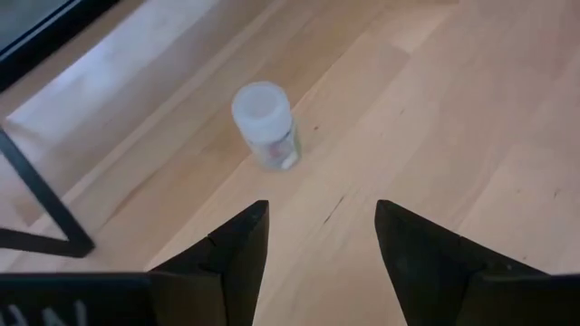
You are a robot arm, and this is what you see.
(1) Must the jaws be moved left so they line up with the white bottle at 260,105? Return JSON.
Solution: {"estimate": true}
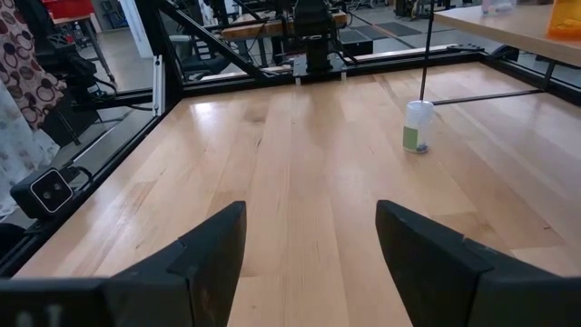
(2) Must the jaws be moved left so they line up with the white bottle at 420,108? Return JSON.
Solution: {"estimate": false}
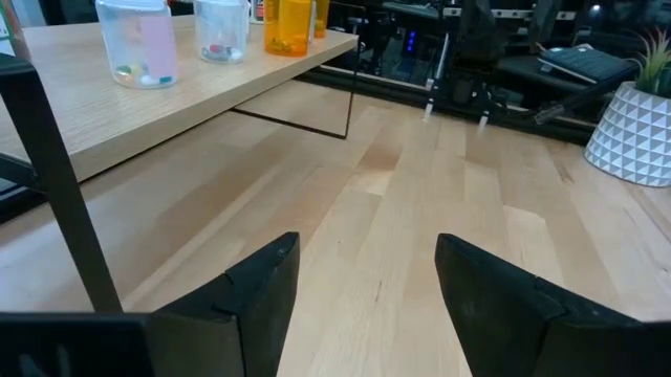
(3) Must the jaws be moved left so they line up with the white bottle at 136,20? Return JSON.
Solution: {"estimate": true}
